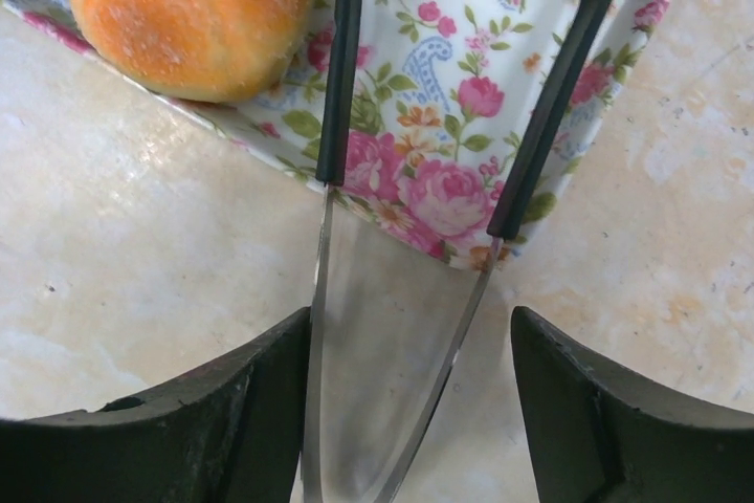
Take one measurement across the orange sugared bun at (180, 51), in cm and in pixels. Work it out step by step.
True size: about 5.0 cm
Edge pixels: (97, 51), (295, 51)
Apparent size = 295 - 97 = 198 px
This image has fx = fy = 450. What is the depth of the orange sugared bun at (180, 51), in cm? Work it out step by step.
Depth = focal length * true size / apparent size = 450 * 5.0 / 198 = 11.4 cm
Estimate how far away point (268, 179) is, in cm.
15.1
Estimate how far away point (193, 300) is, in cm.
14.8
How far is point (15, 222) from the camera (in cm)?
14.1
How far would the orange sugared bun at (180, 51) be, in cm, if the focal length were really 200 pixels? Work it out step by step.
Depth = focal length * true size / apparent size = 200 * 5.0 / 198 = 5.1 cm
